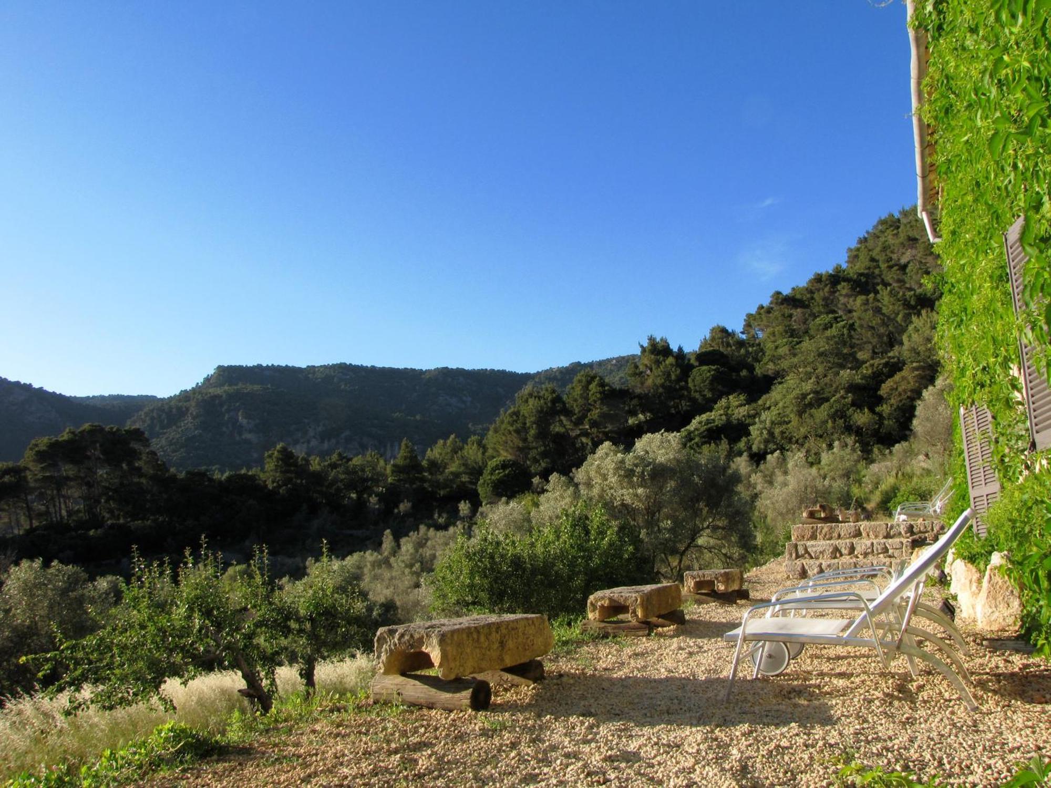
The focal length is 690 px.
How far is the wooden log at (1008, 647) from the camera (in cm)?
455.5
